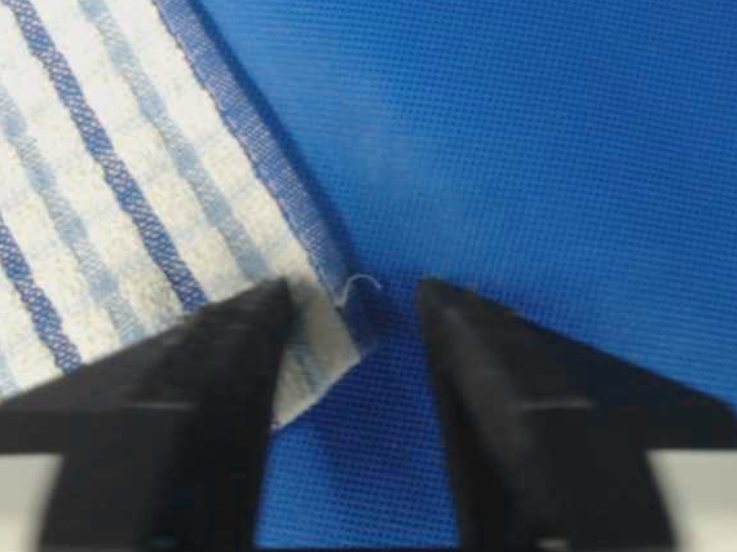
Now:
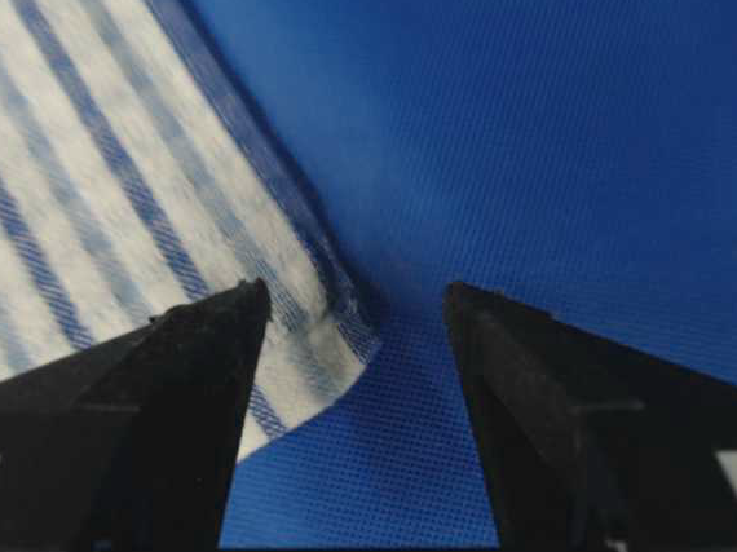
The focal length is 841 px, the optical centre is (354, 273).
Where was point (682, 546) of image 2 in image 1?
on the gripper
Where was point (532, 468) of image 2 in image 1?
on the gripper
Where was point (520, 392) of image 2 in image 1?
on the gripper
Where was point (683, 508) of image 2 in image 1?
on the gripper
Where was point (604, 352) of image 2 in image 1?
on the gripper
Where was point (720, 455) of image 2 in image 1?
on the gripper
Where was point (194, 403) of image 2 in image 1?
on the gripper
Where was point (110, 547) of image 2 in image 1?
on the gripper
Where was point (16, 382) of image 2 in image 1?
on the gripper
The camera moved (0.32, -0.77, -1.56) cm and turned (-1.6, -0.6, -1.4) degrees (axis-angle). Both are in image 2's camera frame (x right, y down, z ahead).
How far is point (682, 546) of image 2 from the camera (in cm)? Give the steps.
Match in image 1: it moves with the camera, so can't triangulate
Estimated depth ≈ 7.8 cm
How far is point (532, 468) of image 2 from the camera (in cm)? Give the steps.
Match in image 1: it moves with the camera, so can't triangulate
Estimated depth ≈ 12.3 cm
